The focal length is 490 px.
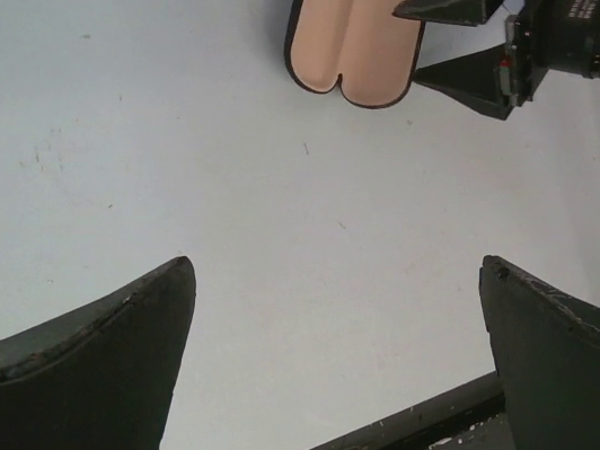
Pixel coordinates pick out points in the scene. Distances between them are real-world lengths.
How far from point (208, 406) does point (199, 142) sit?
19.4 centimetres

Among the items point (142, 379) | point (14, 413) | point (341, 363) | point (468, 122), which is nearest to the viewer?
point (14, 413)

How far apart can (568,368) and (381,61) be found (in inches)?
12.92

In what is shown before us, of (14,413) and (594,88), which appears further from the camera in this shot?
(594,88)

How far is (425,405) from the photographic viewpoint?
430 mm

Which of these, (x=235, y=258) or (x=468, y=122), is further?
(x=468, y=122)

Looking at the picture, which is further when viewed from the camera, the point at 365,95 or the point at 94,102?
the point at 365,95

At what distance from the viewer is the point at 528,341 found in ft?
0.348

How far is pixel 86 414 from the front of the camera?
3.52 inches

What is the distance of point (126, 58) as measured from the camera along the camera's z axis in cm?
35.1

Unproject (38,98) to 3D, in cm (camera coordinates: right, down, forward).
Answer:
(-17.2, -8.4, 33.2)

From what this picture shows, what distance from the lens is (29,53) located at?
330mm

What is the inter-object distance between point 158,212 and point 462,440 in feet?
1.108

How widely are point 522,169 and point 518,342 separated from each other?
0.416 meters

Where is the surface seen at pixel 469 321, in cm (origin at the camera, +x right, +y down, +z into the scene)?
(16.2, 9.2, 45.0)

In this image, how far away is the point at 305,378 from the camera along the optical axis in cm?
39.1

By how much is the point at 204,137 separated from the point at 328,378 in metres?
0.215

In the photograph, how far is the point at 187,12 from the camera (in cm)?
36.7

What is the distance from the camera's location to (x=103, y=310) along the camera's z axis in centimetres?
10.4

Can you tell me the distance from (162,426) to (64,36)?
11.95 inches

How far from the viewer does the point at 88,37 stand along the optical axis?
1.125 ft

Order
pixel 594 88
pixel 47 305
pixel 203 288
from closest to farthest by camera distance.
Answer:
pixel 47 305 < pixel 203 288 < pixel 594 88

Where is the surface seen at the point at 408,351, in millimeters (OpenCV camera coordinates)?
(97, 112, 425)
